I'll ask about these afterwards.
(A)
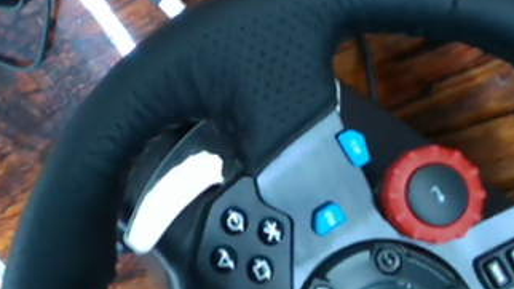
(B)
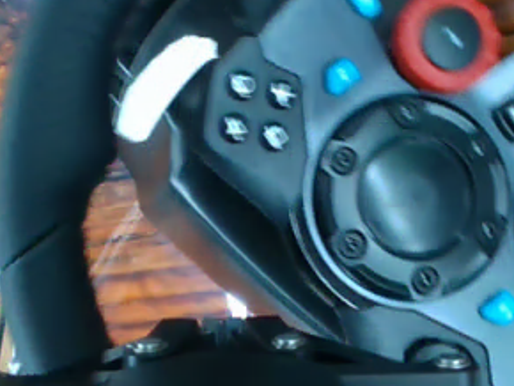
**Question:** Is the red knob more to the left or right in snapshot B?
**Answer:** right

